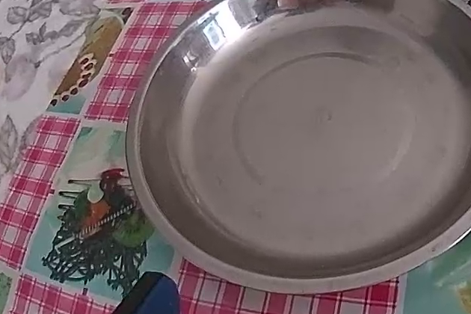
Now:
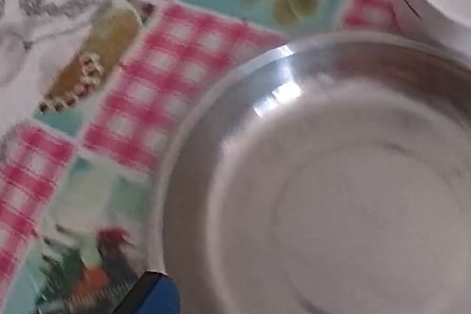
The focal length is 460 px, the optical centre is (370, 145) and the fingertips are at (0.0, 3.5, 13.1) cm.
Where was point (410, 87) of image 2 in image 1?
[339, 5]
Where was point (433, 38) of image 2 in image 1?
out of view
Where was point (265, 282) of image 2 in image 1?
[234, 177]
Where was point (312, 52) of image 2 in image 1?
out of view
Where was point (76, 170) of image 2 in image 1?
[81, 136]
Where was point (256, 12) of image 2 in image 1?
out of view
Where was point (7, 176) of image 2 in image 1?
[28, 157]
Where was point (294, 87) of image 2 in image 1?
[239, 27]
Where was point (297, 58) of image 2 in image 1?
[235, 5]
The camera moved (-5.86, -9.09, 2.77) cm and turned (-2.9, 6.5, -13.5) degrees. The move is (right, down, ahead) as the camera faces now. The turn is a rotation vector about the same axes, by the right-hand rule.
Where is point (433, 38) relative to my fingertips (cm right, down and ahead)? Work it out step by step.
In image 1: out of view, so can't triangulate
Depth by eye ≈ 29.2 cm
Right of the camera ≈ 4.1 cm
Down from the camera ≈ -7.0 cm
From the fingertips = (right, down, depth) − fingertips = (4.1, -7.0, 29.2) − (0.0, 3.5, 13.1) = (4.1, -10.5, 16.1) cm
Between the fingers? no
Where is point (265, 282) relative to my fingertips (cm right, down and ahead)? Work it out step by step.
In image 1: (234, 177)
Lens distortion: small
With the camera's turn undone = (234, 177) rotated by (2.9, -6.5, 13.5) degrees = (174, 114)
Shift in y = 114 − 282 = -168 px
Pixels from centre = 114 − 145 = -31 px
Depth = (focal length × move down − pixels from centre × move ahead) ÷ shift = (460 × (-9.09) − (-31) × 2.77) ÷ (-168) = (-4181.4 − (-85.87)) ÷ (-168) = -4095.53 ÷ (-168) = 24.4 cm
Right of the camera ≈ -5.8 cm
Down from the camera ≈ 7.6 cm
From the fingertips = (right, down, depth) − fingertips = (-5.8, 7.6, 24.4) − (0.0, 3.5, 13.1) = (-5.8, 4.1, 11.3) cm
Between the fingers? no
